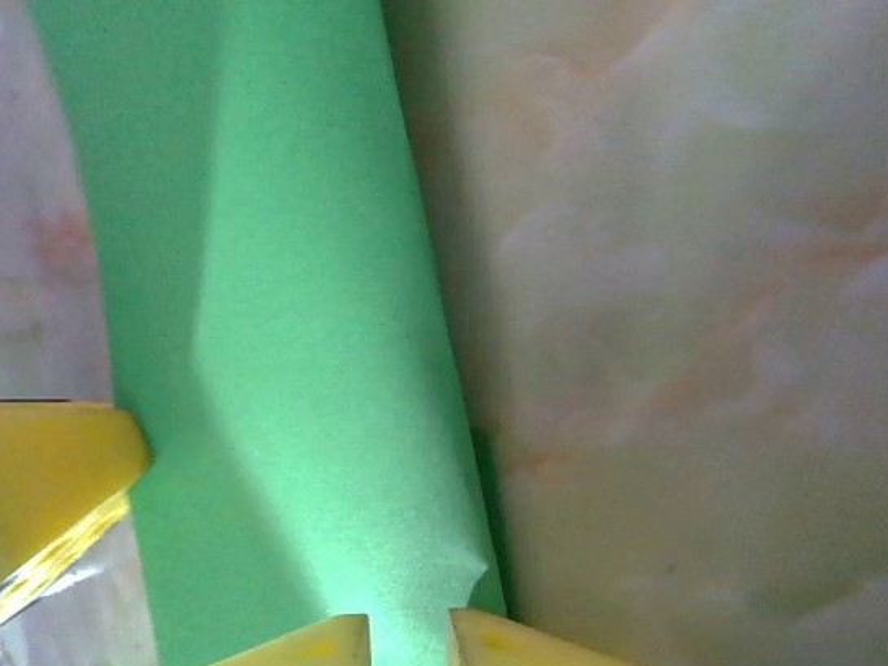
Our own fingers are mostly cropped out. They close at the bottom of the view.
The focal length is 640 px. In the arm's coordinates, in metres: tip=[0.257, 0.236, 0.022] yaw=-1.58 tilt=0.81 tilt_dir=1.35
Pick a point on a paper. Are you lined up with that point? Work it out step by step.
Paper: at (294, 326)
Going straight down, the gripper lands at: (434, 622)
Offset right in the picture ≈ -0.027 m
Offset up in the picture ≈ 0.044 m
Picture right, in the arm's axes = (cos(yaw), sin(yaw)) = (cos(-1.58), sin(-1.58)) = (-0.009, -1.000)
Picture up, in the arm's axes = (-sin(yaw), cos(yaw)) = (1.000, -0.009)
Move = offset right × picture right + offset up × picture up = -0.027 × (-0.009, -1.000) + 0.044 × (1.000, -0.009) = (0.044, 0.027) m
New position = tip + move = (0.257, 0.236) + (0.044, 0.027) = (0.301, 0.263) m
Length of the move = √(0.044² + 0.027²) = 0.052 m
Lined up (within 0.02 m)? 0.052 ≥ 0.02, so no
